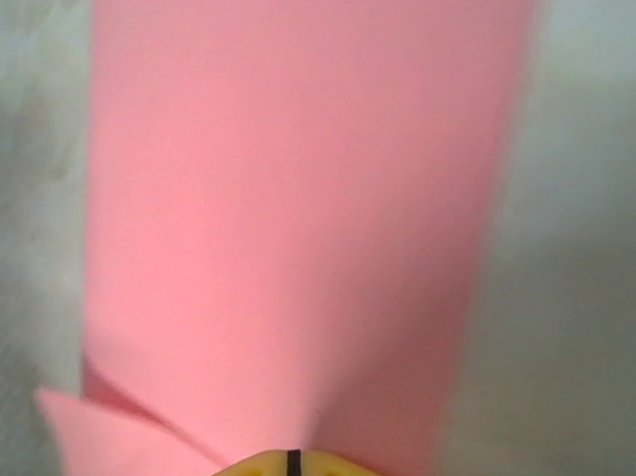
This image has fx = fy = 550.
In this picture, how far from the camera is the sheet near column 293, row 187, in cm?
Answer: Roughly 9.3cm from the viewpoint.
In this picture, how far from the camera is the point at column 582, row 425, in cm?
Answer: Roughly 6.5cm from the viewpoint.
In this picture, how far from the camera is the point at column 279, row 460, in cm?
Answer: Roughly 8.3cm from the viewpoint.
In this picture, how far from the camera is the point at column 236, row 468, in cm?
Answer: Roughly 8.0cm from the viewpoint.
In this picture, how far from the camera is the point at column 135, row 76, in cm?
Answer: Roughly 12.1cm from the viewpoint.
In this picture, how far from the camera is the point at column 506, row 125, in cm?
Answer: Roughly 7.0cm from the viewpoint.
